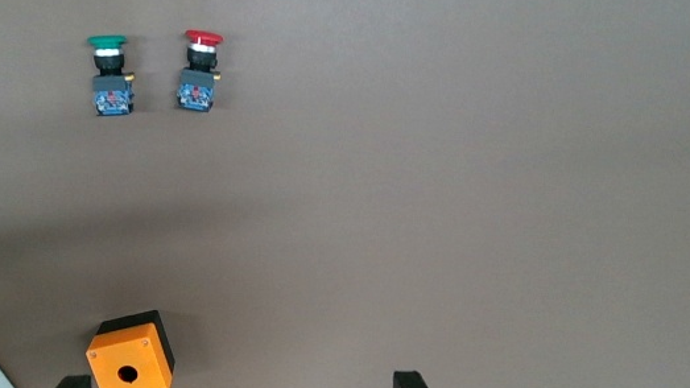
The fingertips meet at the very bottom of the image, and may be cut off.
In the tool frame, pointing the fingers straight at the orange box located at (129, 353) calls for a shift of 14.7 cm to the left and 15.6 cm down.
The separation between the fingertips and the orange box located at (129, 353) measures 43.5 cm.
